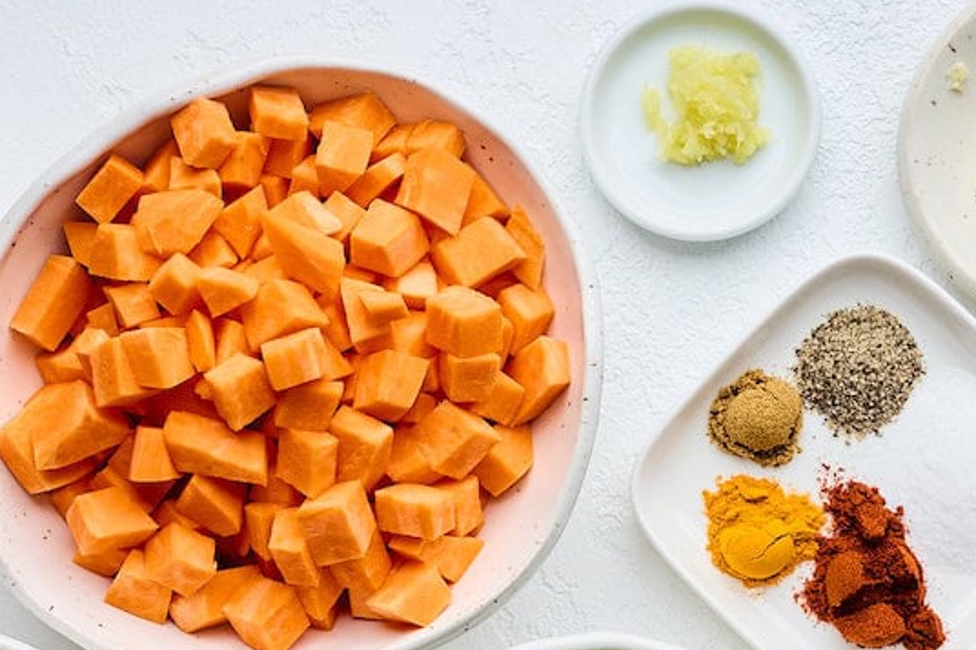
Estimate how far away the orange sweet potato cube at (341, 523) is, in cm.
63.7
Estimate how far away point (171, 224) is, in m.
0.642
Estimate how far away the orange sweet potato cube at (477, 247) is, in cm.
64.8
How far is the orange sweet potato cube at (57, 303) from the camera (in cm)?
64.7
